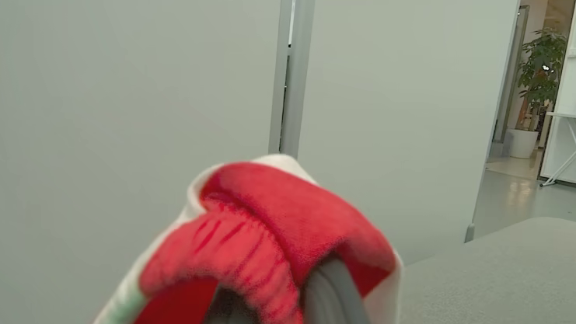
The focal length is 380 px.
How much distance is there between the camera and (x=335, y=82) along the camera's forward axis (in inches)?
33.76

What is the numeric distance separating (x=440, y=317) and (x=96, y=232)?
21.28 inches

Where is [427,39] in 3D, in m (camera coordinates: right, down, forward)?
(0.375, -0.329, 1.036)

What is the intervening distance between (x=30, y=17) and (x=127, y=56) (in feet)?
0.422

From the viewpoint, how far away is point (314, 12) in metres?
0.774

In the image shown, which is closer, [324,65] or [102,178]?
[102,178]

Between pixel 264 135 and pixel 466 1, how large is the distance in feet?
2.528

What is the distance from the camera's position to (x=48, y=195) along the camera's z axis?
52.6 cm

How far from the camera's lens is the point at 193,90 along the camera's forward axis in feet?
2.101

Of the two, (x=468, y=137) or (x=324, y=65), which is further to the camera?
(x=468, y=137)

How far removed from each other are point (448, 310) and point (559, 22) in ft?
15.244

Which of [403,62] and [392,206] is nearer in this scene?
[403,62]

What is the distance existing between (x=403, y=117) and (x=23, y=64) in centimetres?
86.8

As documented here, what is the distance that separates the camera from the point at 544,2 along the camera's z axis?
413.4 centimetres

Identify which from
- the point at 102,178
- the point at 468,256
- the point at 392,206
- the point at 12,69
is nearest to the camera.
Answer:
the point at 12,69

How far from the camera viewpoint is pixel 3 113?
0.469 meters

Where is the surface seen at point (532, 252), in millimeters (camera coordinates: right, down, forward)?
(541, 199, 841)

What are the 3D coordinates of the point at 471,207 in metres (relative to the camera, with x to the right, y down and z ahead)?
(0.695, 0.171, 1.452)

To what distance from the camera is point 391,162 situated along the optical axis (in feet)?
3.475

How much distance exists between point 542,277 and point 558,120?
367.2cm

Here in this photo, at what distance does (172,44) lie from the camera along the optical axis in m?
0.598

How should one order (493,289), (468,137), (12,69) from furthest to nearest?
(468,137), (493,289), (12,69)

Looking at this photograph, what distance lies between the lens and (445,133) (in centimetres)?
120.2
